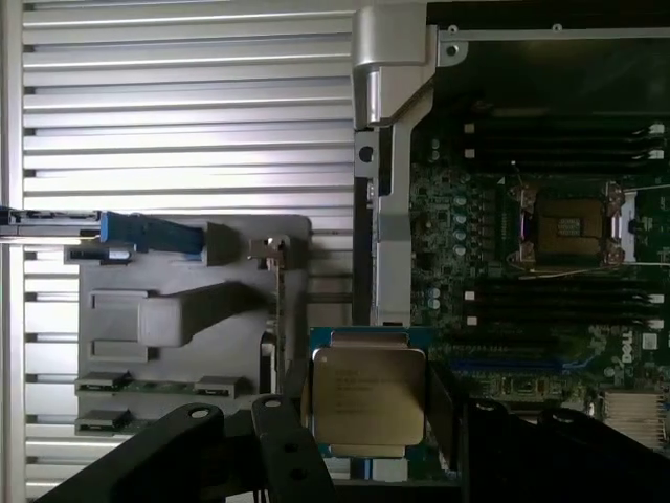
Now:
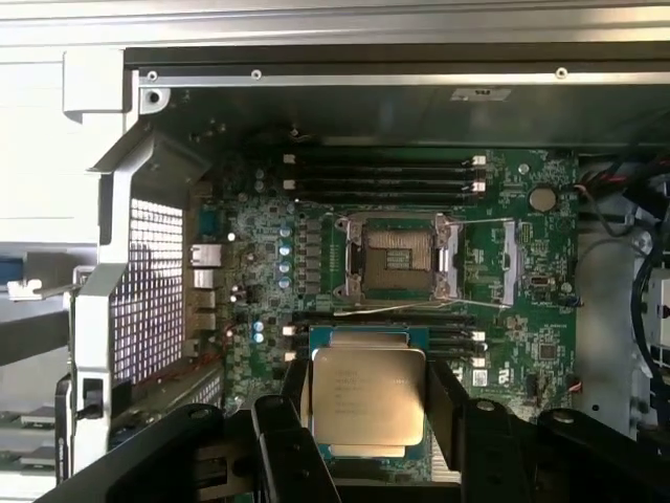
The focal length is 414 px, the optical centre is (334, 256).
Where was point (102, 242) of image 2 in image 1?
[380, 193]
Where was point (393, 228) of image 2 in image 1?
[563, 197]
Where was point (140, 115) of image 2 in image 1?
[437, 68]
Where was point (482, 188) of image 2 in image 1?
[660, 155]
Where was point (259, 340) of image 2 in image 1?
[435, 306]
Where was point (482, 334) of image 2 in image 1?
[661, 297]
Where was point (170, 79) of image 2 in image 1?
[469, 32]
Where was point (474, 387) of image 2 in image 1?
[644, 350]
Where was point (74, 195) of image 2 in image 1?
[234, 167]
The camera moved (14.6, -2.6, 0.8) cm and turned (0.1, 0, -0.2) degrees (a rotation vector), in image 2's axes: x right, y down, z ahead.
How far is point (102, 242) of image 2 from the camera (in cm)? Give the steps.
In image 1: (380, 193)
Lens distortion: small
With the camera's turn undone = (380, 193) rotated by (-0.1, 0, 0.2) degrees = (380, 194)
Shift in x = 380 − 102 = 278 px
Pixels from centre = 380 − 334 = 46 px
Depth = (focal length × move right − pixels from centre × move ahead) / shift = (414 × 14.6 − 46 × 0.8) / 278 = (6044.4 − 36.8) / 278 = 6007.6 / 278 = 21.6 cm
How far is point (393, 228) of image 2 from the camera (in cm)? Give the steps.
In image 1: (563, 197)
Lens distortion: small
With the camera's turn undone = (563, 197) rotated by (-0.1, 0, 0.2) degrees = (563, 199)
Shift in x = 563 − 393 = 170 px
Pixels from centre = 563 − 334 = 229 px
Depth = (focal length × move right − pixels from centre × move ahead) / shift = (414 × 14.6 − 229 × 0.8) / 170 = (6044.4 − 183.2) / 170 = 5861.2 / 170 = 34.5 cm
